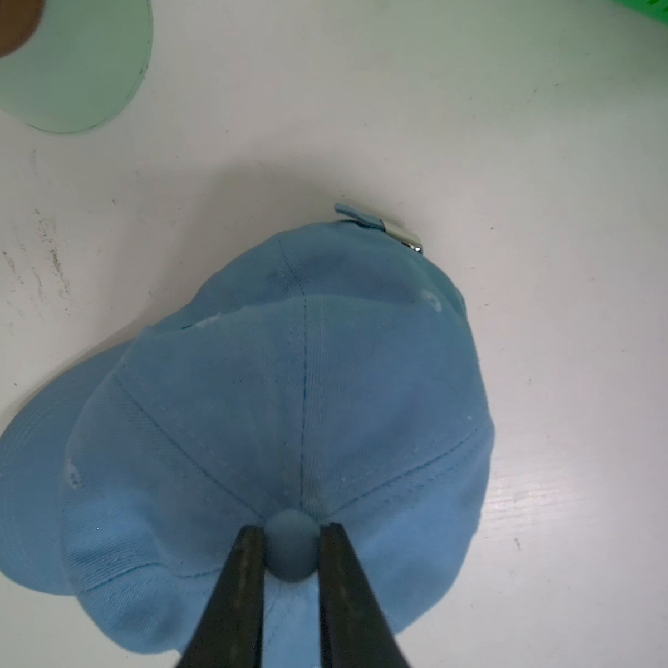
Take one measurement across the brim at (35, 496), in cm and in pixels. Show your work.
Actual span ≈ 14.0 cm
Edges: (15, 581), (65, 372)
Apparent span = √((65 - 15)² + (581 - 372)²) = 215 px
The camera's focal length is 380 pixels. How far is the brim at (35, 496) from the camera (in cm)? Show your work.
Distance = focal length · actual span / apparent span = 380 · 14.0 / 215 = 24.7 cm
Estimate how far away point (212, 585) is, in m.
0.105
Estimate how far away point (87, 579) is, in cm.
12.3
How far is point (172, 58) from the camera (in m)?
0.207
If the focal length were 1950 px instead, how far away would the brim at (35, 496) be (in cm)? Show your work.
Distance = focal length · actual span / apparent span = 1950 · 14.0 / 215 = 127.0 cm
